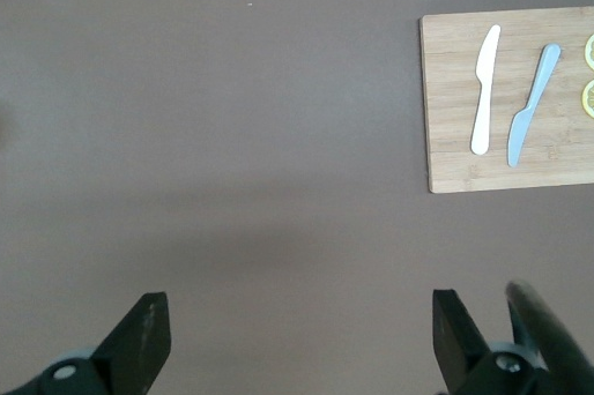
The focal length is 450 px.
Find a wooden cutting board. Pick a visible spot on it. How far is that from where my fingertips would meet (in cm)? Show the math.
Where the fingertips would meet: at (300, 297), depth ≈ 16.4 cm
Wooden cutting board: at (570, 149), depth ≈ 59.8 cm
Ahead = object depth − fingertip depth = 59.8 − 16.4 = 43.4 cm
Right of the fingertips ≈ 33.4 cm
Down from the fingertips ≈ -4.0 cm
Total distance = √(ahead² + right² + down²) = √(43.4² + 33.4² + (-4.0)²) = 54.9 cm
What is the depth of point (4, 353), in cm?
59.7
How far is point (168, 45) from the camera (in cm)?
59.9
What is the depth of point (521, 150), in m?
0.596
